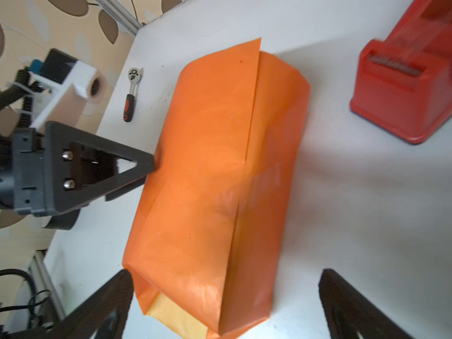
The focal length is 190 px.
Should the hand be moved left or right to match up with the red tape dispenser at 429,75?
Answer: Right.
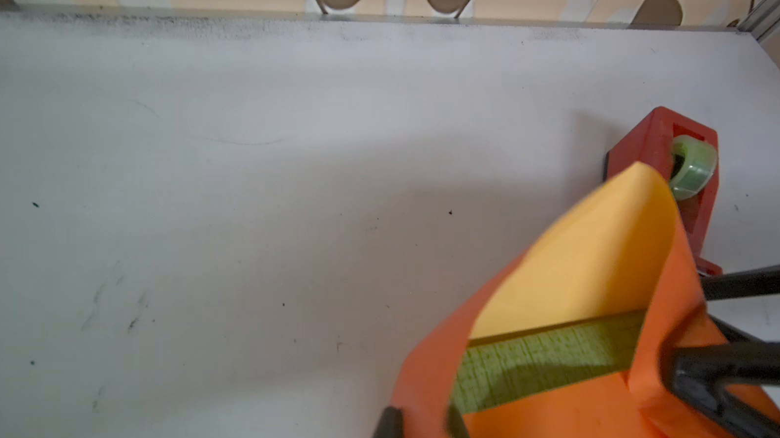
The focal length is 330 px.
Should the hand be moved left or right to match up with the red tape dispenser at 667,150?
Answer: Right.
